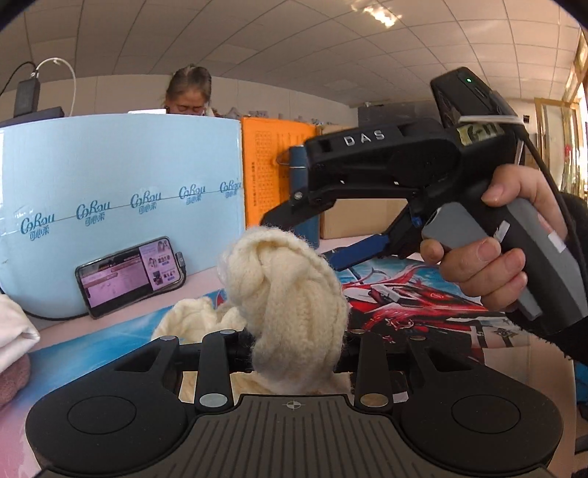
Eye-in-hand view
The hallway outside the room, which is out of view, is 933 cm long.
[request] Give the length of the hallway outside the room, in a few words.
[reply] 933 cm
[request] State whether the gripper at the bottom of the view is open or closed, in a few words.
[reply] closed on the cloth
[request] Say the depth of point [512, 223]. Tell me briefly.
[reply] Close to 0.4 ft.
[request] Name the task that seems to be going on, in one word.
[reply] folding
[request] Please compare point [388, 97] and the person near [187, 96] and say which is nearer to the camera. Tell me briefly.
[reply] Looks like the person near [187, 96].
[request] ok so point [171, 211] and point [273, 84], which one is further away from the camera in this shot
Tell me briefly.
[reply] Point [273, 84].
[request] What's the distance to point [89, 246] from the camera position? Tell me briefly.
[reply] Approximately 1.0 ft.
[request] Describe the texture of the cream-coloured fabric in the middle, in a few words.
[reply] fluffy, looped and towel-like
